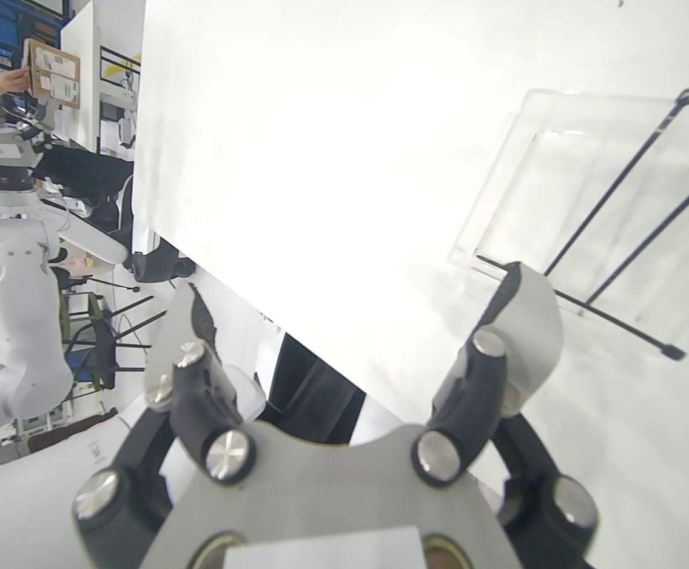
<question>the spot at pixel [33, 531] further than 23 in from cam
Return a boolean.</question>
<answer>False</answer>
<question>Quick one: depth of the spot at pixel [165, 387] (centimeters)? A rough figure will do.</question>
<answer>8</answer>
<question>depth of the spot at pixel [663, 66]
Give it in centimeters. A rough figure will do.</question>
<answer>13</answer>
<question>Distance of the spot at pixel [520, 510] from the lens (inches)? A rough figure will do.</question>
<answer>3</answer>
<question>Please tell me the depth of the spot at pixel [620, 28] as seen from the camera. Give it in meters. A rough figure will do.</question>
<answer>0.13</answer>
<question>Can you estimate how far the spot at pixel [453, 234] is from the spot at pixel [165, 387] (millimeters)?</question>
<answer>186</answer>
